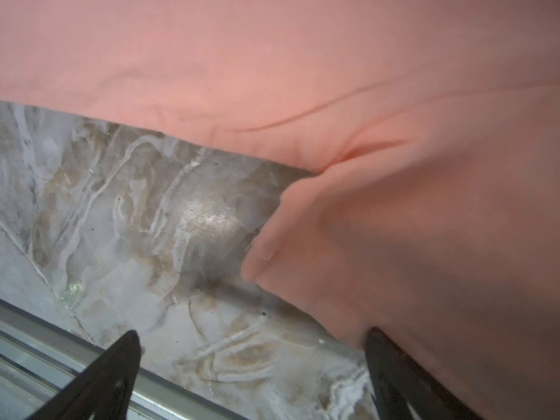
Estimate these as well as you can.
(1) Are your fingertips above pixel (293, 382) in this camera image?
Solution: Yes.
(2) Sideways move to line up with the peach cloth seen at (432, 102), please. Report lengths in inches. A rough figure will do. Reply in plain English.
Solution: Lining my fingers up with the peach cloth seen at (432, 102) takes a sideways move of 2 inches right.
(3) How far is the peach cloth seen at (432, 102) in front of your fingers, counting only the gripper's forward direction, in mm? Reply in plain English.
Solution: The approach depth from the fingertips to the peach cloth seen at (432, 102) is about 12 millimeters.
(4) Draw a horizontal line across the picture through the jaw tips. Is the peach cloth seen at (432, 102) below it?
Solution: No.
